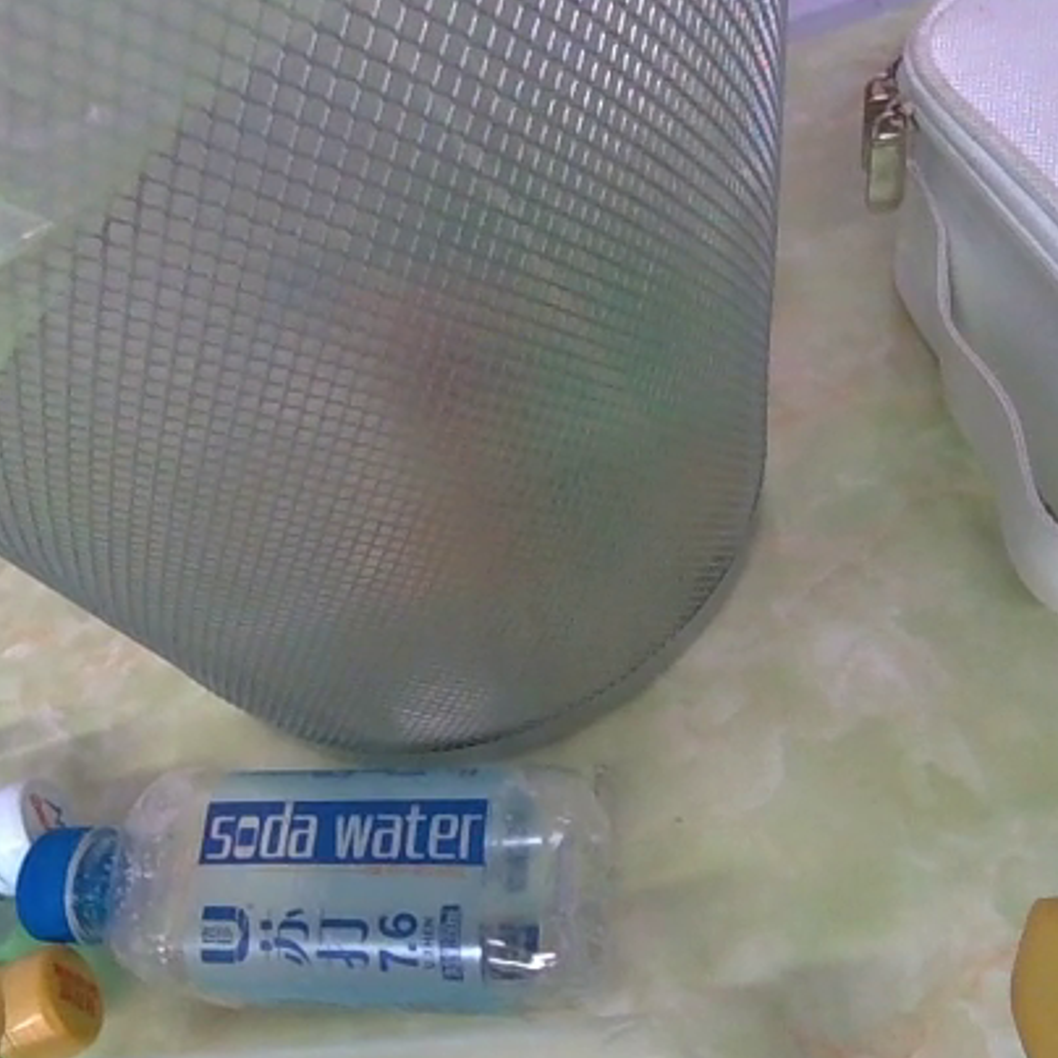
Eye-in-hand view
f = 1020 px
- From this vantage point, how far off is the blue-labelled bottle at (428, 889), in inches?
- 9.2 inches.
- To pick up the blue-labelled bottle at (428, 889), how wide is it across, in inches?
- 2.1 inches.
